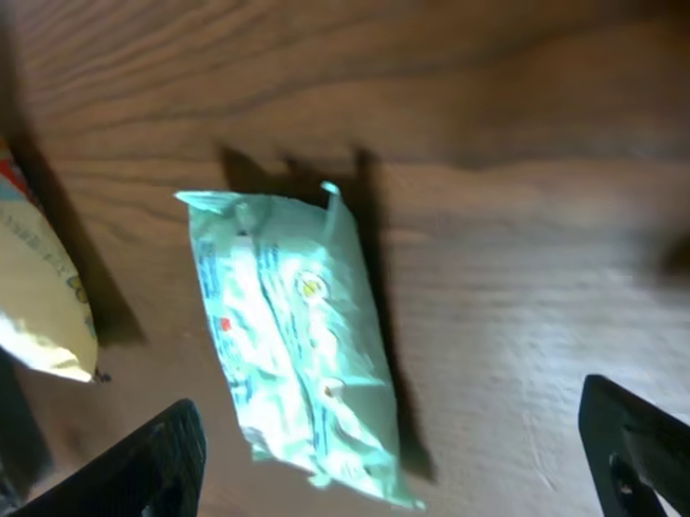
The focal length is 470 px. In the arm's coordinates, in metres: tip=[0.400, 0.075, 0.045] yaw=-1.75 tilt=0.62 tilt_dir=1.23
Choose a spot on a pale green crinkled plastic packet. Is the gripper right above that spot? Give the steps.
Pale green crinkled plastic packet: at (279, 257)
Where the gripper would land: (485, 321)
Offset right in the picture ≈ -0.058 m
Offset up in the picture ≈ 0.016 m
Picture right, in the arm's axes = (cos(yaw), sin(yaw)) = (cos(-1.75), sin(-1.75)) = (-0.178, -0.984)
Picture up, in the arm's axes = (-sin(yaw), cos(yaw)) = (0.984, -0.178)
Move = offset right × picture right + offset up × picture up = -0.058 × (-0.178, -0.984) + 0.016 × (0.984, -0.178) = (0.026, 0.054) m
Goal = tip + move = (0.400, 0.075) + (0.026, 0.054) = (0.426, 0.129) m
Distance to move = √(0.026² + 0.054²) = 0.060 m
Lined up (within 0.02 m)? 0.060 ≥ 0.02, so no
